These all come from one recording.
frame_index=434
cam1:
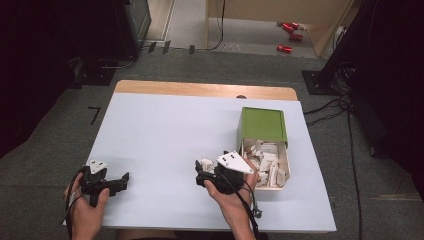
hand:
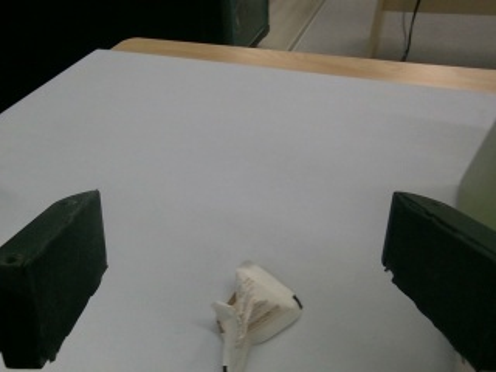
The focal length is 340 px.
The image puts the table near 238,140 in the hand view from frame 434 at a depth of 13.3 inches.
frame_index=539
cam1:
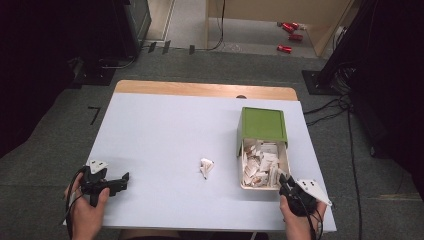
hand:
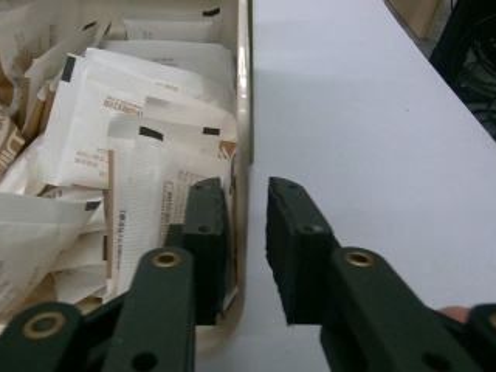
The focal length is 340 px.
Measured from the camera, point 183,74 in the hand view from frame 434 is 17.6 inches away.
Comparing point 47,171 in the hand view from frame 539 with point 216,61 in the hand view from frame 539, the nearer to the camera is point 47,171 in the hand view from frame 539.
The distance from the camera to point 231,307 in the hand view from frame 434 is 7.8 inches.
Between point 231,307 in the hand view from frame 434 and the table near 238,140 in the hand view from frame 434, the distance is 7.2 inches.
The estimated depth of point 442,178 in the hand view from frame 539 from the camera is 8.0 inches.
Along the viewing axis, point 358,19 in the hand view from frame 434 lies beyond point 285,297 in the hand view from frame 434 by 78.1 inches.
